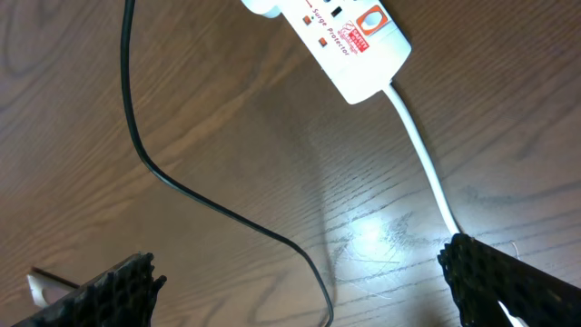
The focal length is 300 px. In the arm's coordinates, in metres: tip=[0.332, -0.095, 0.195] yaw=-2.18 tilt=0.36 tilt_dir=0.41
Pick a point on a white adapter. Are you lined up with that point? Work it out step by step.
White adapter: pixel (348, 31)
Going straight down, the gripper lands at: (354, 148)
Gap right in the picture ≈ -0.008 m
Gap up in the picture ≈ 0.102 m
Picture right, in the arm's axes = (cos(yaw), sin(yaw)) = (cos(-2.18), sin(-2.18)) = (-0.572, -0.820)
Picture up, in the arm's axes = (-sin(yaw), cos(yaw)) = (0.820, -0.572)
Move = gap right · picture right + gap up · picture up = -0.008 · (-0.572, -0.820) + 0.102 · (0.820, -0.572) = (0.088, -0.052) m
Target = tip + move = (0.332, -0.095) + (0.088, -0.052) = (0.420, -0.147) m
Length of the move = √(0.088² + (-0.052)²) = 0.102 m
Lined up (within 0.02 m)? 0.102 ≥ 0.02, so no
